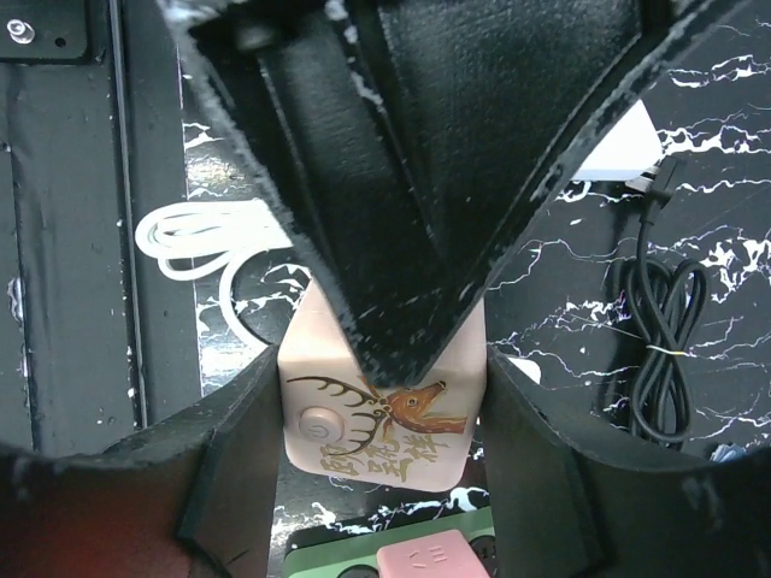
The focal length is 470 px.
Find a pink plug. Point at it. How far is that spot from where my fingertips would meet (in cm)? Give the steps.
Where the fingertips would meet: pixel (384, 355), depth ≈ 14.9 cm
Pink plug: pixel (442, 554), depth ≈ 29.4 cm
Forward = object depth - fingertip depth = 29.4 - 14.9 = 14.5 cm
Right of the fingertips ≈ 3.5 cm
Down from the fingertips ≈ 14.4 cm
Total distance = √(forward² + right² + down²) = √(14.5² + 3.5² + 14.4²) = 20.7 cm
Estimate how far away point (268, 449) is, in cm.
11.1
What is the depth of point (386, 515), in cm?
34.5
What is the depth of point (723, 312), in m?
0.401
